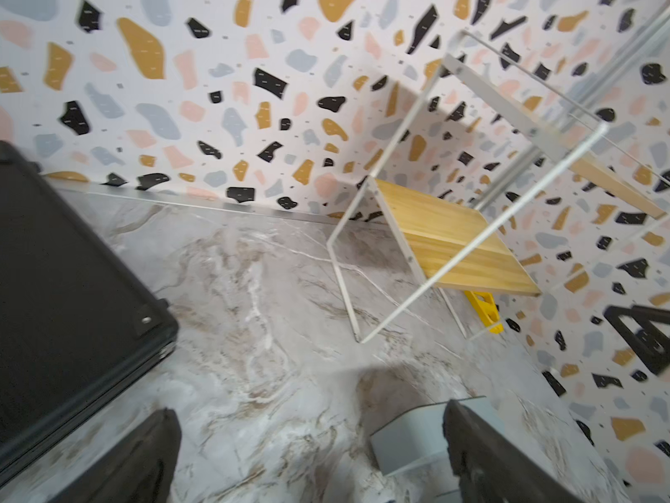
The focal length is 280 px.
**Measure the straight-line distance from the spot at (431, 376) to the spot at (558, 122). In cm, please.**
about 62.0 cm

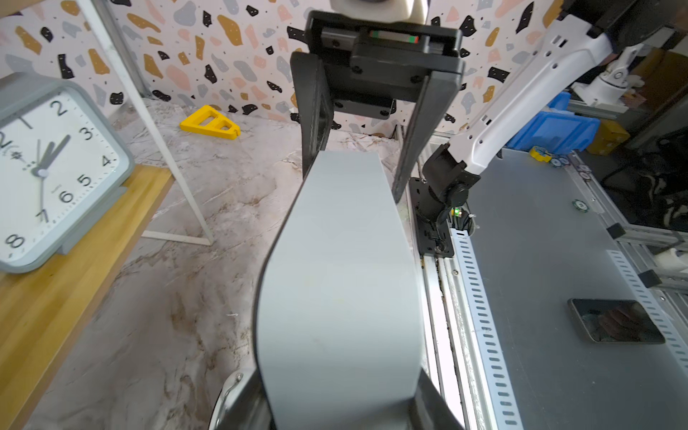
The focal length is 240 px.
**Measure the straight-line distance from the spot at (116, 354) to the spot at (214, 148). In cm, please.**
about 40.4 cm

